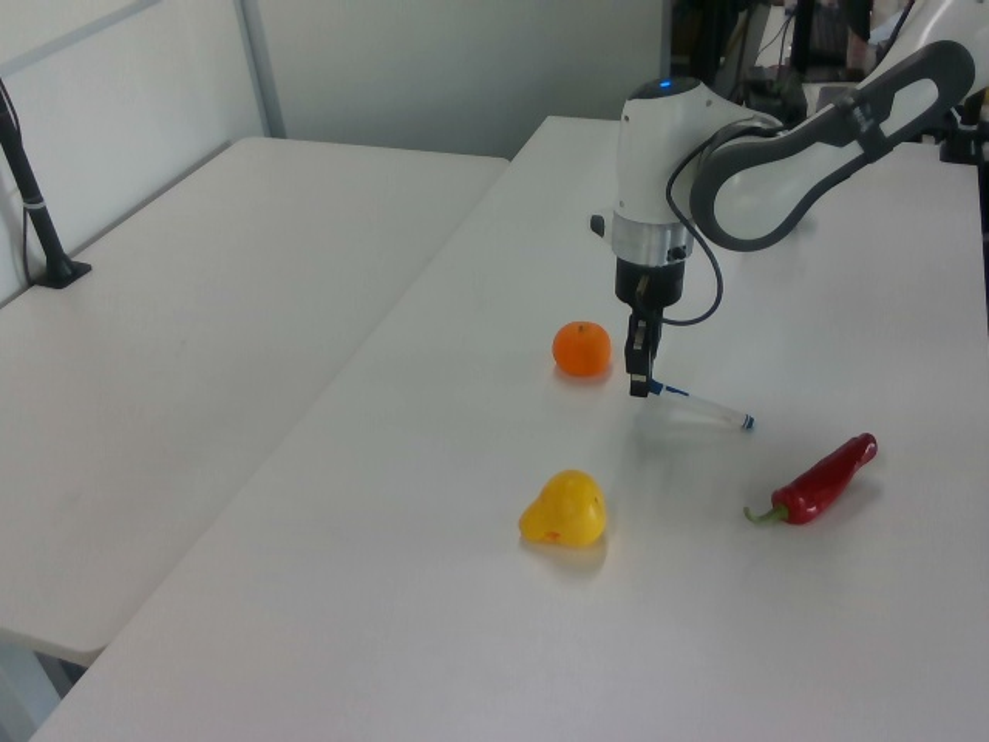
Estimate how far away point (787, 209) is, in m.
0.845
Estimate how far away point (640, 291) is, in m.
1.010
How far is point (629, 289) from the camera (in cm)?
101.7
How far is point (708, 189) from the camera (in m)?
0.857
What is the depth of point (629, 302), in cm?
102.4
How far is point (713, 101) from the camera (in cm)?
91.6
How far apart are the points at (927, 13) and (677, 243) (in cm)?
30.3
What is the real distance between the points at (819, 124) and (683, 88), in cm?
14.5
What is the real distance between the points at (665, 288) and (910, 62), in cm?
32.1
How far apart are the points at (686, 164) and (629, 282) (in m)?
0.142
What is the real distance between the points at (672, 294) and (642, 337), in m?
0.057
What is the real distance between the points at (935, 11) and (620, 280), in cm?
38.6
